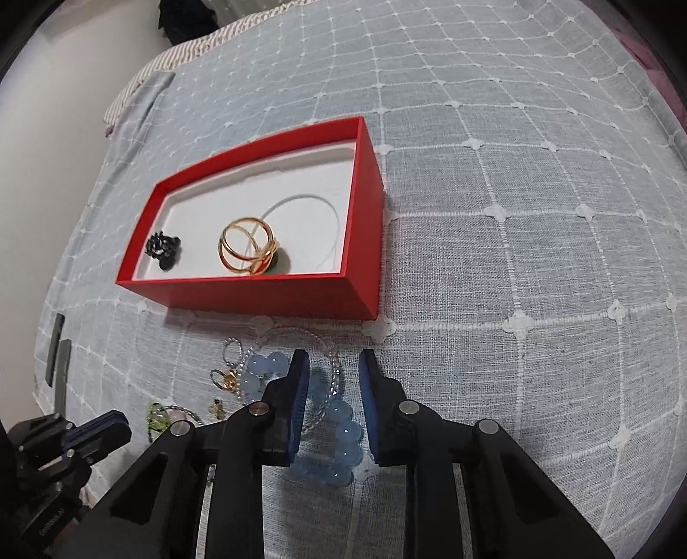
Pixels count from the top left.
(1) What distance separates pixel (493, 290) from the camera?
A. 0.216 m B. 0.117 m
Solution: B. 0.117 m
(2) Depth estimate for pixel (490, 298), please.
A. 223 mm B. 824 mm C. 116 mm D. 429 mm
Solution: C. 116 mm
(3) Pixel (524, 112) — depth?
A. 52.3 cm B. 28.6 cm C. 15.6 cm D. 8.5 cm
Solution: C. 15.6 cm
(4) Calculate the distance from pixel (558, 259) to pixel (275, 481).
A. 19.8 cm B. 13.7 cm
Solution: A. 19.8 cm
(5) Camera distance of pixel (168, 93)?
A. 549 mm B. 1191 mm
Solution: A. 549 mm
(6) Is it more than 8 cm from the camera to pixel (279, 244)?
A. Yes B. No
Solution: A. Yes
